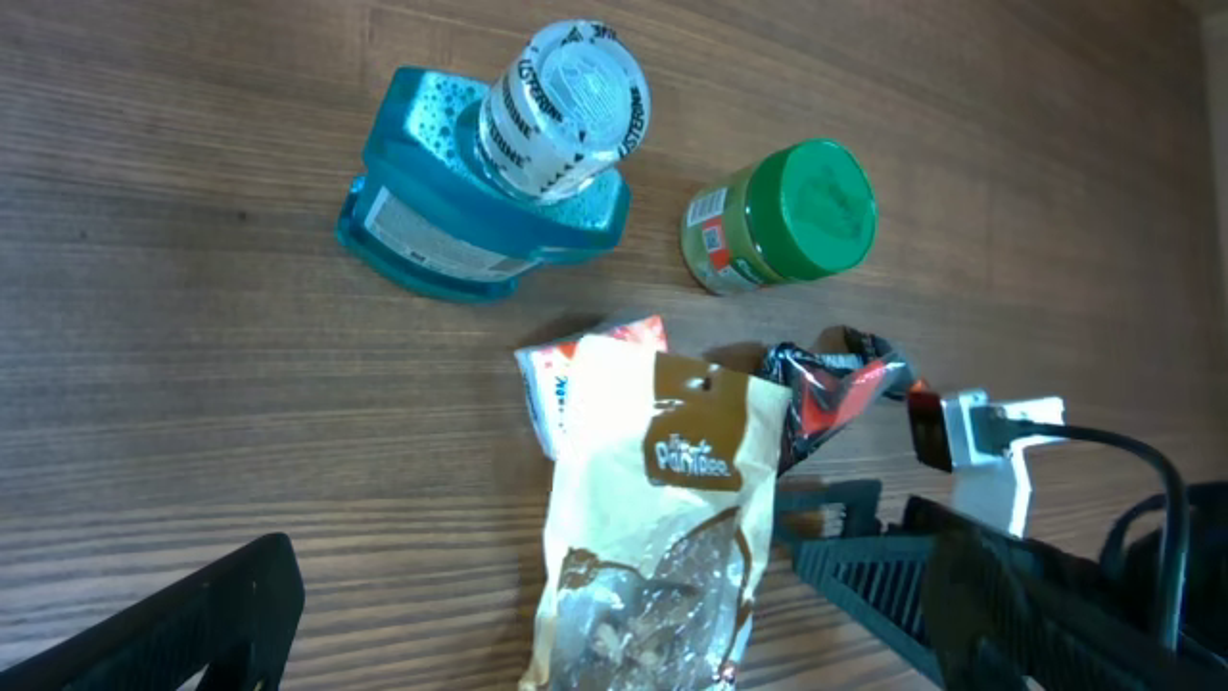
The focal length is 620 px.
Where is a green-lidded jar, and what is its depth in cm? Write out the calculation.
Position in the image: (778, 227)
Opposite edges: (683, 253), (872, 190)
Span in pixels = sqrt((872 - 683)**2 + (253 - 190)**2) = 199 px
Actual span ~ 10.1 cm
Distance from the camera = focal length * actual span / span in pixels = 620 * 10.1 / 199 = 31.5 cm
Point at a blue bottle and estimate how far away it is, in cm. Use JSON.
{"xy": [488, 200], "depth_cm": 16.1}
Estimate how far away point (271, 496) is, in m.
0.250
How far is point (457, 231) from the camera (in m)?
0.182
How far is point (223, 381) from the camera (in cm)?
24.5
